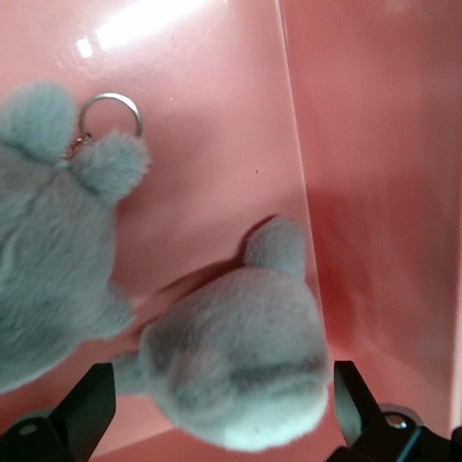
Input: Relative move from jaws to the small grey plush toy near (232, 365), in centimetres?
Output: 0.5 right, 1.4 up and 2.5 back
